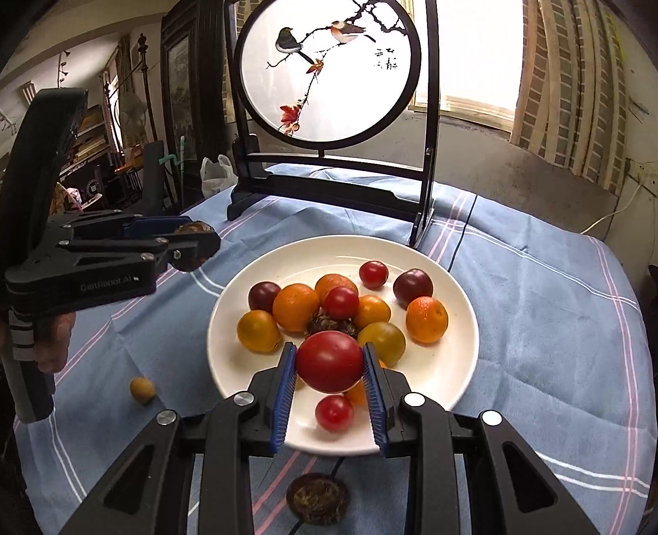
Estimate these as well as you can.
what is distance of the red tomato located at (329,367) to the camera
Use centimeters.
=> 10.3 cm
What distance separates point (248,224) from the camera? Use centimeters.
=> 44.0 cm
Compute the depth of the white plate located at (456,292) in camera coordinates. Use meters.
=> 0.249 m
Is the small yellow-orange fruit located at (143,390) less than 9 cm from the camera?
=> Nope
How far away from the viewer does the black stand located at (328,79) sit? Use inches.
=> 12.1 in
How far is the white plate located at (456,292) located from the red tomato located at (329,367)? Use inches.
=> 7.8 in
